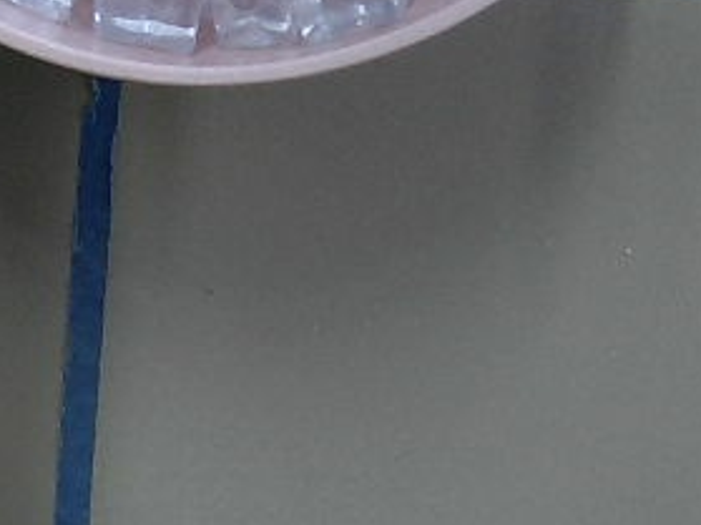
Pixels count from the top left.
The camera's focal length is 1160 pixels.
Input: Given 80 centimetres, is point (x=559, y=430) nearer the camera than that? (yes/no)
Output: yes
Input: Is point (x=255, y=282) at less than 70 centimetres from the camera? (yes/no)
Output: yes
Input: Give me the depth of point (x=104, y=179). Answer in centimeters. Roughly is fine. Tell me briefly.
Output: Close to 32 centimetres.
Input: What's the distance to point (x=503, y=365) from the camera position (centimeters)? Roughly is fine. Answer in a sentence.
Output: It's 33 centimetres away.
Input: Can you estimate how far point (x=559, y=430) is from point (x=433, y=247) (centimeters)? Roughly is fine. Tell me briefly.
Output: Roughly 6 centimetres in a straight line.
